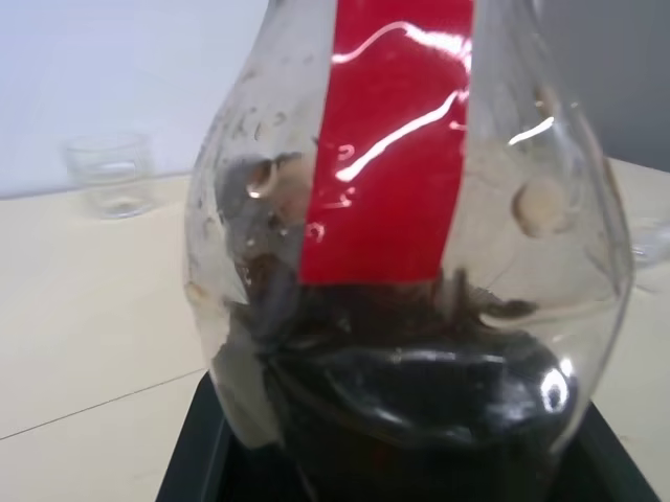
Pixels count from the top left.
Estimate how far from the lens pixel (453,455) is.
=> Roughly 2.6 inches from the viewpoint.
Give me the range from the camera to pixel (597,456).
=> It's 2.6 inches away.
I'd like the distance from the camera to pixel (119,199).
=> Maybe 18.2 inches.
What's the depth to pixel (389,464)?
=> The camera is 2.5 inches from pixel (389,464).
Find the depth of pixel (325,427).
=> Estimated at 2.5 inches.
hey which is further back, pixel (85,189) or pixel (602,460)
=> That would be pixel (85,189).
I need the actual distance from pixel (602,460) to pixel (453,455), not the on-screen one.
=> Around 0.9 inches.
